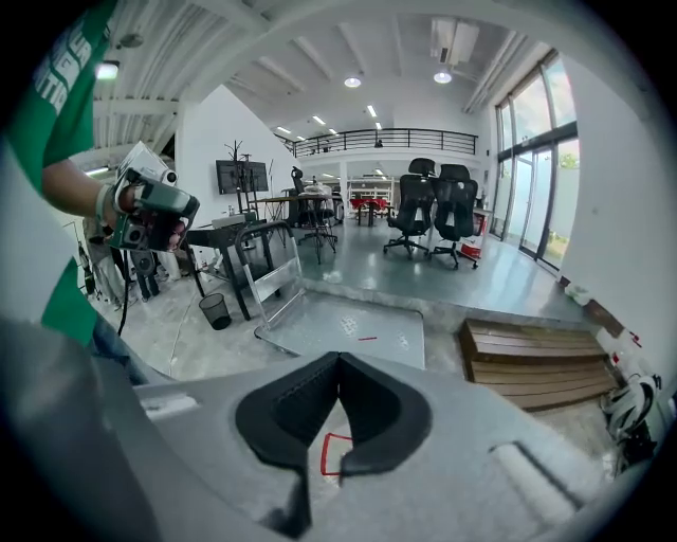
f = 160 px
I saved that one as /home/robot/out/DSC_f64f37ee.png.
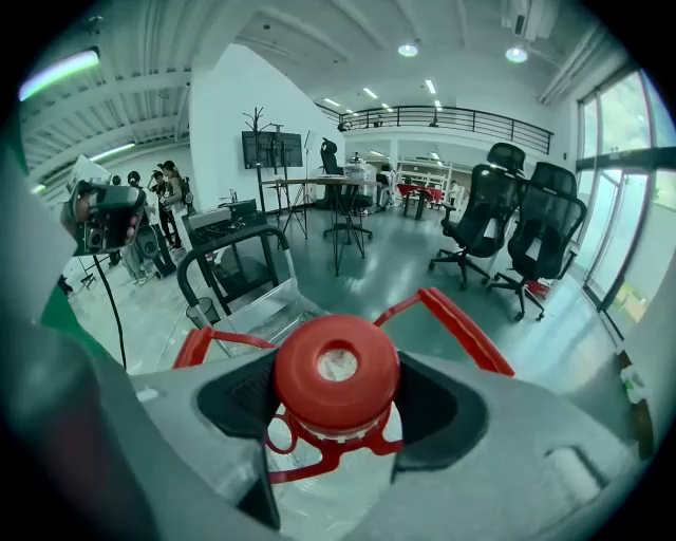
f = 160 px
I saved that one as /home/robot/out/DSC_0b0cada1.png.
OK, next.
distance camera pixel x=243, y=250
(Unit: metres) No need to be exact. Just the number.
1.7

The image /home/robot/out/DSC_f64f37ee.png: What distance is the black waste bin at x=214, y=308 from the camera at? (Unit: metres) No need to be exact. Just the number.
1.1

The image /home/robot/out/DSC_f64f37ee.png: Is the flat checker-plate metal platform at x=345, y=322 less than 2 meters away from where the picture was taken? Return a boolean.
true

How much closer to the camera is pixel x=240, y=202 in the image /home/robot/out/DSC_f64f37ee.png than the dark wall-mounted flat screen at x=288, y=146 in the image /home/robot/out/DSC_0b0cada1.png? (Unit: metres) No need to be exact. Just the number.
0.4

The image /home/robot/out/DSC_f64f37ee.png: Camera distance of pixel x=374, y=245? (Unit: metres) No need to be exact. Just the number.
2.4

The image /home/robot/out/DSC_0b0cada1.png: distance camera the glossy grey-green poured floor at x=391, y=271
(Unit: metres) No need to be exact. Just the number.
1.4

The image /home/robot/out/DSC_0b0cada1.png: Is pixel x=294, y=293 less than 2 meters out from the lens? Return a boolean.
true

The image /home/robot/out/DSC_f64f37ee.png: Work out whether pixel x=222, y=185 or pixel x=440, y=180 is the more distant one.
pixel x=222, y=185

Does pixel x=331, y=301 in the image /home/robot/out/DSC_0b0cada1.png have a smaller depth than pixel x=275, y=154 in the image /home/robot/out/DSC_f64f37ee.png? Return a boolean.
true

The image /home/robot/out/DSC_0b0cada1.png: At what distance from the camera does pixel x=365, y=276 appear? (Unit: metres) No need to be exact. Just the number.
1.3

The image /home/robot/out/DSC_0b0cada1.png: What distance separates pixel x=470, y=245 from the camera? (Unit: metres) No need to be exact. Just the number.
1.0

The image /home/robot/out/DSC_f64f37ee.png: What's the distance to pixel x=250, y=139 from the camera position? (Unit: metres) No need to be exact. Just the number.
2.8

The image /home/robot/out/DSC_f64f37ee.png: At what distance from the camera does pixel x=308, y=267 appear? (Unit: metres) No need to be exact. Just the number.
1.7

